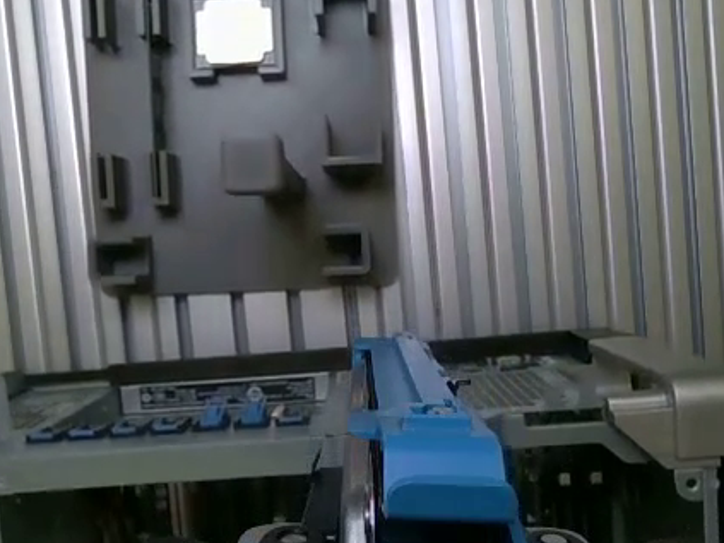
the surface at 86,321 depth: 460 millimetres.
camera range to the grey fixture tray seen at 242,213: 457 millimetres.
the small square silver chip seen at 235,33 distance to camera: 443 millimetres.
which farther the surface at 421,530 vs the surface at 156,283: The surface at 156,283.
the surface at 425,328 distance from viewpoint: 464 millimetres.
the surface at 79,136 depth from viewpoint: 458 millimetres.
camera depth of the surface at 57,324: 459 millimetres.
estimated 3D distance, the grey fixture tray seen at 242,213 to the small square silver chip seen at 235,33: 117 millimetres.
